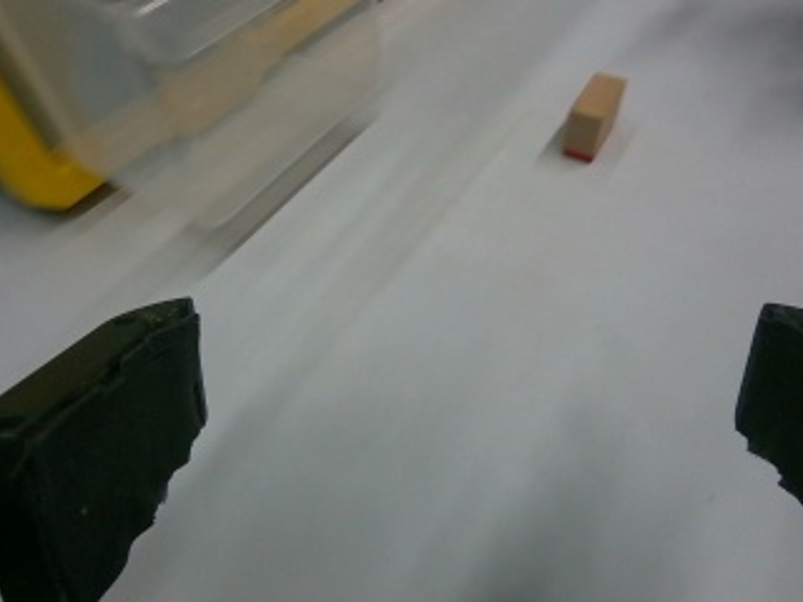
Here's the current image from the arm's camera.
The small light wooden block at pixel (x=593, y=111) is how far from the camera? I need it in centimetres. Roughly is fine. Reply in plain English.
The small light wooden block at pixel (x=593, y=111) has a depth from the camera of 23 centimetres.
